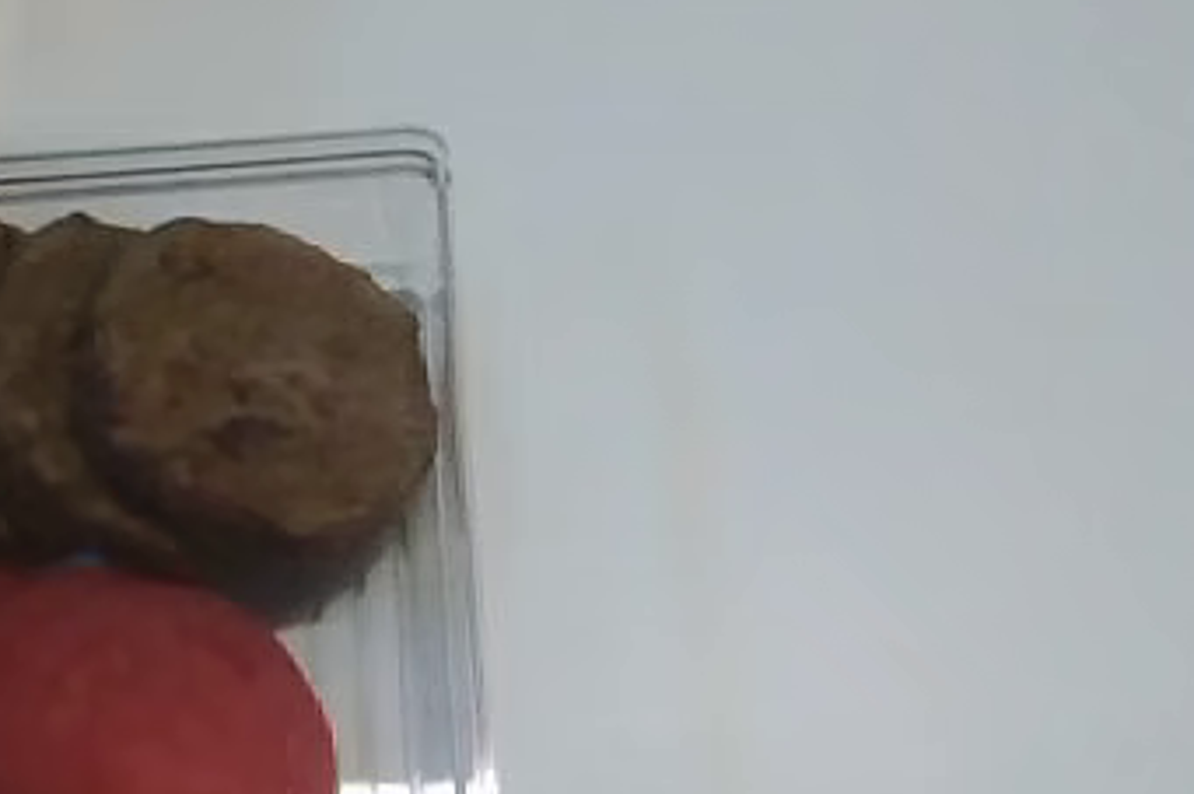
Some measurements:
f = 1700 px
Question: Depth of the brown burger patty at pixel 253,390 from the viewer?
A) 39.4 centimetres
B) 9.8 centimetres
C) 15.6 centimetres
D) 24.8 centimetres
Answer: A

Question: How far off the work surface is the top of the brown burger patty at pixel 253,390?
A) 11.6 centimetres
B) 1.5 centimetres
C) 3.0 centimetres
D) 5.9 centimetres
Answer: D

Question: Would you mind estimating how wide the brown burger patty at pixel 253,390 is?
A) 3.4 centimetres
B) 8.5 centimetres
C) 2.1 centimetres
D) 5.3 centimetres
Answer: B

